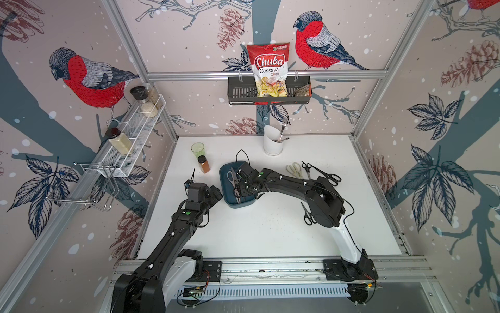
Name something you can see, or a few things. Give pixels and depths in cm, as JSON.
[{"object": "black lid spice jar", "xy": [141, 93], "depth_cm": 78.8}, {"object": "yellow spice jar brown lid", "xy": [121, 142], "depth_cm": 67.8}, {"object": "metal wire rack", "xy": [88, 184], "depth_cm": 59.7}, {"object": "clear spice jar back", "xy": [152, 95], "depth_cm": 86.0}, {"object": "white utensil holder cup", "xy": [273, 145], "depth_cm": 106.0}, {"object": "red cassava chips bag", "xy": [269, 68], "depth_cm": 83.5}]
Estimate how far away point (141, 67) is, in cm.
89.7
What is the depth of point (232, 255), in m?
0.80
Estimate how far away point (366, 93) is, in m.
1.08
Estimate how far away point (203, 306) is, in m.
0.68
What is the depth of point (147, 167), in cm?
98.5
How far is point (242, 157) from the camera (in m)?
0.83
